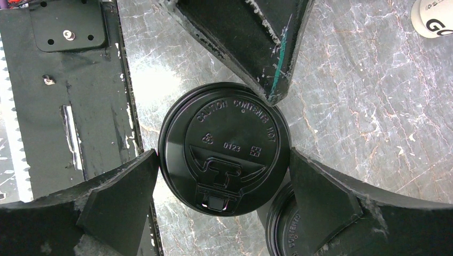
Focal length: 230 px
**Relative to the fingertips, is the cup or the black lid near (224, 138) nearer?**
The hand is nearer to either the cup or the black lid near (224, 138), and that one is the black lid.

